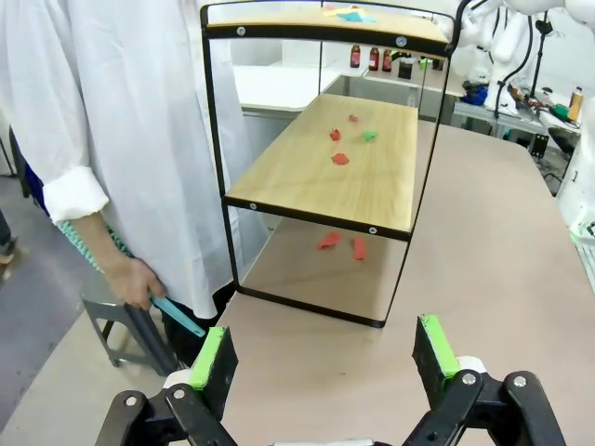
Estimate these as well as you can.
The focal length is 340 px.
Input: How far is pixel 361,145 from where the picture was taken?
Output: By my estimate, pixel 361,145 is 458 mm from the camera.
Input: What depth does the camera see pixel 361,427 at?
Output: The camera depth at pixel 361,427 is 314 mm.
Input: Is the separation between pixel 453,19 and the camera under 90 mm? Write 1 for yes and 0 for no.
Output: 0
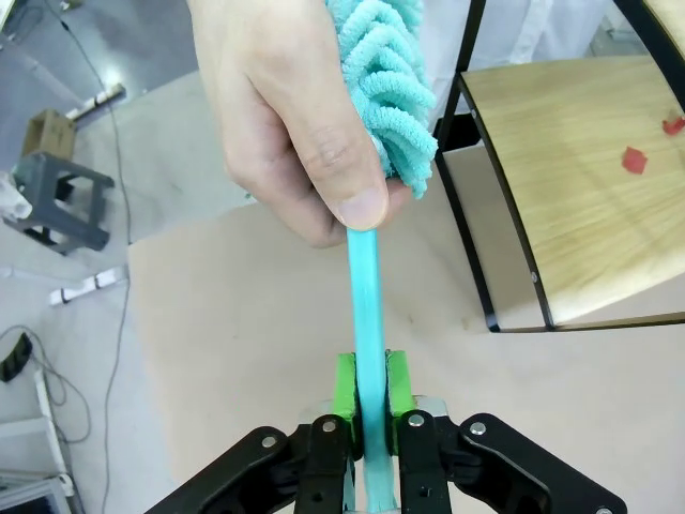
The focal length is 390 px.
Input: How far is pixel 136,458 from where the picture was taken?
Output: By my estimate, pixel 136,458 is 1243 mm from the camera.
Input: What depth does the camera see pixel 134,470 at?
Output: The camera depth at pixel 134,470 is 1235 mm.
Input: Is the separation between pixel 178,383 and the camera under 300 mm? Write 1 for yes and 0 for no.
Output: 0
